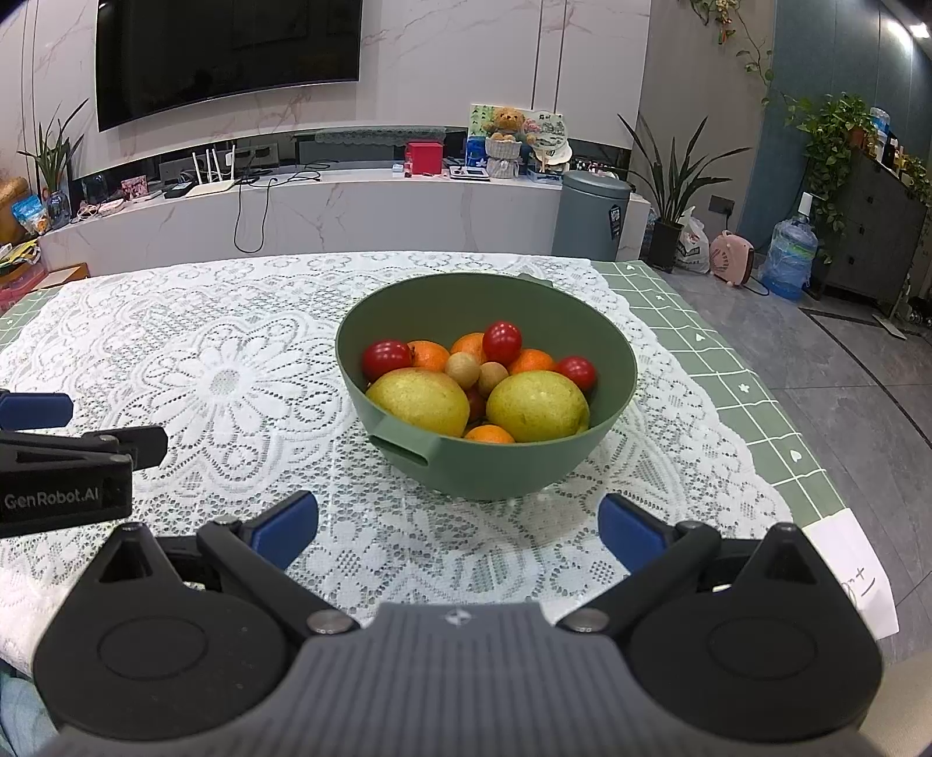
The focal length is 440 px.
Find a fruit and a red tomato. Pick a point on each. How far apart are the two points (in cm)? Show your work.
Fruit: pixel (539, 406), depth ≈ 26.7 cm
Red tomato: pixel (502, 338), depth ≈ 32.1 cm
Offset across the image ≈ 5.2 cm
Depth offset = 32.1 - 26.7 = 5.4 cm
Distance = √(offset across the image² + depth offset²) = √(5.2² + 5.4²) = 7.5 cm
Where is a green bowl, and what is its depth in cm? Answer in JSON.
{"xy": [438, 308], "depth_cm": 34.9}
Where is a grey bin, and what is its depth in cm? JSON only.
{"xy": [593, 203], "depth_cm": 132.7}
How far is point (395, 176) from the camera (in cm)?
147.3
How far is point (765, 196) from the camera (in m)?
1.759
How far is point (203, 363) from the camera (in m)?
0.365
